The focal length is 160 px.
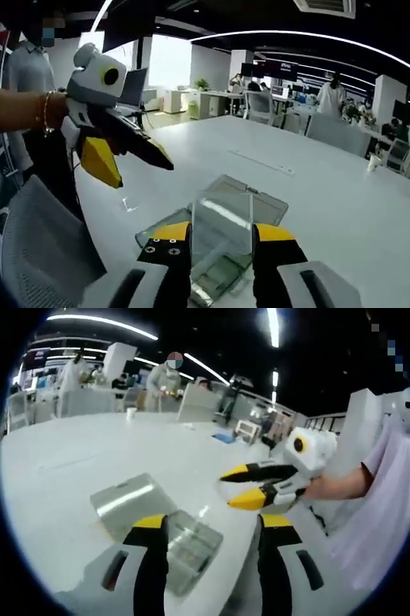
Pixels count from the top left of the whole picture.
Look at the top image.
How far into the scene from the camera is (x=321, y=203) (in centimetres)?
36.4

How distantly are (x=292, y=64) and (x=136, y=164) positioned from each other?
2.894 m

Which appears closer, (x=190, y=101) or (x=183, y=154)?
(x=183, y=154)

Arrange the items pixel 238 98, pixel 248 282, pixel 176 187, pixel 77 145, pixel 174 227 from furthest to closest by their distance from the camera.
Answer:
pixel 238 98
pixel 176 187
pixel 248 282
pixel 77 145
pixel 174 227

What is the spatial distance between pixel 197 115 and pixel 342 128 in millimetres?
3708

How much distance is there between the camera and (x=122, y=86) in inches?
7.50

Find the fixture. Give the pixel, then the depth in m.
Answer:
[214,274], 0.213 m

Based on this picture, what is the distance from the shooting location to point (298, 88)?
4798mm

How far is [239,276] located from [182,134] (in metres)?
0.731

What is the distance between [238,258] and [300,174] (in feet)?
1.368

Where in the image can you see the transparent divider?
(222, 223)

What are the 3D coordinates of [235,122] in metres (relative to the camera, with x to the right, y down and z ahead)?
(0.219, -0.226, 1.158)

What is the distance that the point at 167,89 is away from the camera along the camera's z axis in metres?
4.555

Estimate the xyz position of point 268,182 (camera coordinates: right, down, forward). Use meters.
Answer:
(0.193, 0.087, 0.473)

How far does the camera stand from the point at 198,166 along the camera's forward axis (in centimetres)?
54.6

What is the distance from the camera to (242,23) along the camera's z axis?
3119 mm

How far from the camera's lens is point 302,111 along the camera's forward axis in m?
2.423

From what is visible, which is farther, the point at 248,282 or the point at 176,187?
the point at 176,187

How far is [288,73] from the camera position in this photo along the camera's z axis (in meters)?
2.320
